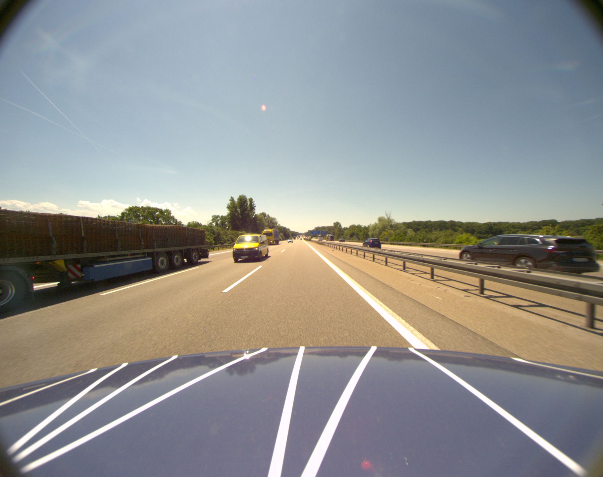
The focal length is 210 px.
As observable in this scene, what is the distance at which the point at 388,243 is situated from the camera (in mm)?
25009

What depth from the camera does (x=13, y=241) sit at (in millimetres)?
5249

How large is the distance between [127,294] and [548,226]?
3909cm

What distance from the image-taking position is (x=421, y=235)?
4362cm

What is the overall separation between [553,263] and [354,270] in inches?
263

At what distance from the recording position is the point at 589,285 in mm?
7120

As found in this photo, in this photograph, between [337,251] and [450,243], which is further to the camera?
[450,243]

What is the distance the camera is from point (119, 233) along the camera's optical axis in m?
8.18

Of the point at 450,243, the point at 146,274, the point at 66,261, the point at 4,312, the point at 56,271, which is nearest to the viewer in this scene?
the point at 4,312

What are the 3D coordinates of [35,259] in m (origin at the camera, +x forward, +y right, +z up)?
(5.60, -7.08, -0.49)

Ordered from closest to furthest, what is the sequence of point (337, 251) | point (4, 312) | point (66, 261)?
point (4, 312) → point (66, 261) → point (337, 251)

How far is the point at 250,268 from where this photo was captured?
12160 mm

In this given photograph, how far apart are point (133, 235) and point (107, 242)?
1254 mm

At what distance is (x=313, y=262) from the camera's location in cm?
1406

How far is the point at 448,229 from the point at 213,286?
42232mm

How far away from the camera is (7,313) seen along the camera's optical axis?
4967 mm

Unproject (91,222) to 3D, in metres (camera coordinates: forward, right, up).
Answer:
(7.14, -7.13, 0.61)

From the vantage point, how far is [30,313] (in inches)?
211

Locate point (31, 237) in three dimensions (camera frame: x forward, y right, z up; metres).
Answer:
(5.56, -7.12, 0.08)

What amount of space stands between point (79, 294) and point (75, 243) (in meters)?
1.86

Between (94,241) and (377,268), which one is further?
(377,268)

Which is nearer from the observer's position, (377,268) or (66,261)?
(66,261)

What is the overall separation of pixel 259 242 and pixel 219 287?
25.4 feet
